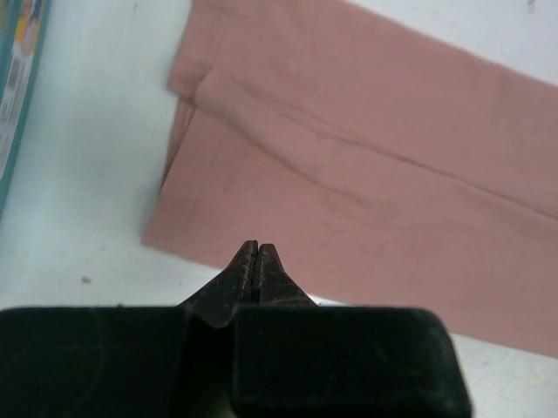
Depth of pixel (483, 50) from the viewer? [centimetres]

The camera is 26.7 centimetres from pixel (483, 50).

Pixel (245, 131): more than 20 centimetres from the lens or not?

yes

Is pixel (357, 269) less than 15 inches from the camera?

yes

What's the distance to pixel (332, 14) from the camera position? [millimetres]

I'd estimate 250 millimetres.

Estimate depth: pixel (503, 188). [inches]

Depth: 11.3 inches.

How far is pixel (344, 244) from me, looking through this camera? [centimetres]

Roughly 28.0 centimetres from the viewpoint.

